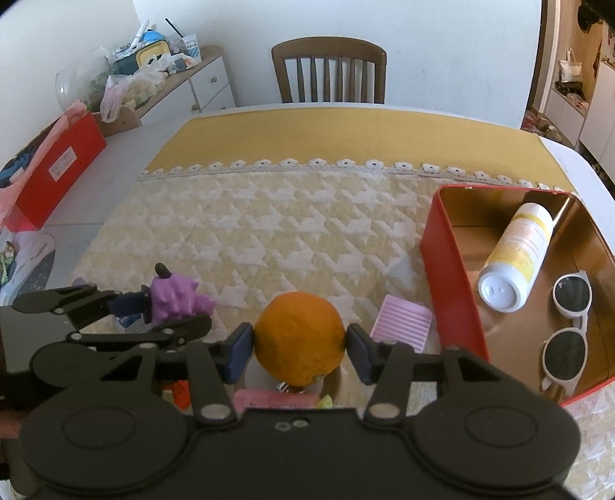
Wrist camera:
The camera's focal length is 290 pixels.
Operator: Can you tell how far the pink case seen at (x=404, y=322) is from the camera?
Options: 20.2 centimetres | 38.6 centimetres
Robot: 20.2 centimetres
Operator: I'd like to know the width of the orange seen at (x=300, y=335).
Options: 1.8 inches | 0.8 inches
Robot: 1.8 inches
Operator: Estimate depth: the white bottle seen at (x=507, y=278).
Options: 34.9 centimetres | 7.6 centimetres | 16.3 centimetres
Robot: 16.3 centimetres
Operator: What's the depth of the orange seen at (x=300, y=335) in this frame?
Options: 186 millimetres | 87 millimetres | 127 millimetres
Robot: 127 millimetres
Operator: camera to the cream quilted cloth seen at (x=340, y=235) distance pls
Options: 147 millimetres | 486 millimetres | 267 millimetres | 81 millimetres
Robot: 267 millimetres
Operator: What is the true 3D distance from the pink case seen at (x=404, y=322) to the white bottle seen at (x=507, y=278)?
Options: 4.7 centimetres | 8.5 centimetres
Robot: 8.5 centimetres
